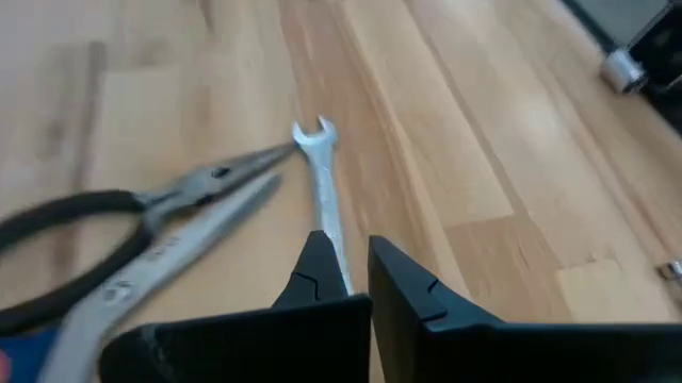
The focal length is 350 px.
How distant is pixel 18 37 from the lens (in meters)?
0.228

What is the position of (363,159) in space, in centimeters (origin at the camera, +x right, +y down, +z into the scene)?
(1.2, -2.1, 20.0)

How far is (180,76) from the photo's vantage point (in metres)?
0.222

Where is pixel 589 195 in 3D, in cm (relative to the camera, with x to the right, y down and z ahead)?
(14.3, 0.0, 19.9)

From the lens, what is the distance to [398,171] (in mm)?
197

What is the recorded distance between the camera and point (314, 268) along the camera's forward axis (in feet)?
0.261

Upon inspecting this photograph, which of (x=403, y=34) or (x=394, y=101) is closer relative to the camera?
(x=394, y=101)

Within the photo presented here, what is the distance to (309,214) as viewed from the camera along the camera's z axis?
0.179m

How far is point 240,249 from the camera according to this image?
16.7 cm

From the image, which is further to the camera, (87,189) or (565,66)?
(565,66)

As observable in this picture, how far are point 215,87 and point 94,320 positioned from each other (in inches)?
5.72

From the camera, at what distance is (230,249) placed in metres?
0.167

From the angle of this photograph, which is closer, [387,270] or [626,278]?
[387,270]

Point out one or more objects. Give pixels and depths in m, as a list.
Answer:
- silver wrench (323, 197): 0.182 m

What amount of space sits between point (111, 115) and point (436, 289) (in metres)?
0.215

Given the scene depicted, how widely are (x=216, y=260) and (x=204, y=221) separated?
2.0 centimetres

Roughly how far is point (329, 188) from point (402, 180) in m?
0.041

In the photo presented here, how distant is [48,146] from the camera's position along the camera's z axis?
18.8cm
